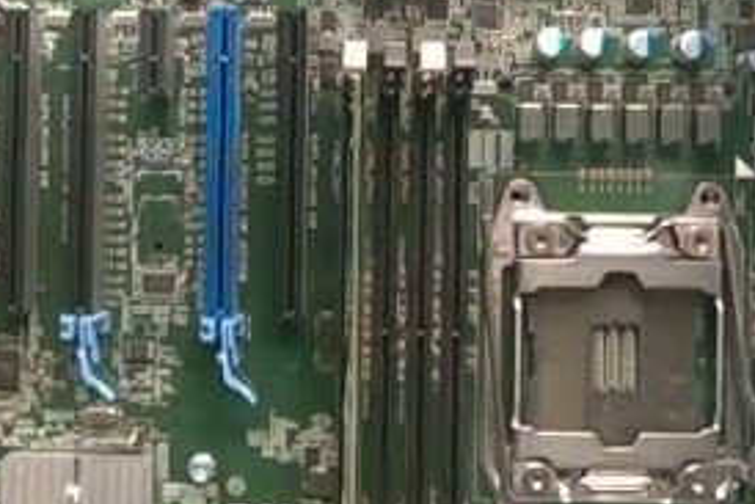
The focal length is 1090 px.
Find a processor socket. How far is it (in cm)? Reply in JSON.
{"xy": [610, 406], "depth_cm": 32.1}
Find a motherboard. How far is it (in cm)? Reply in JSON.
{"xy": [334, 207], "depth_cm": 32.8}
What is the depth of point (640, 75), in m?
0.326
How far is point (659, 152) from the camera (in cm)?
32.5
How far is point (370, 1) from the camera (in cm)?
33.0
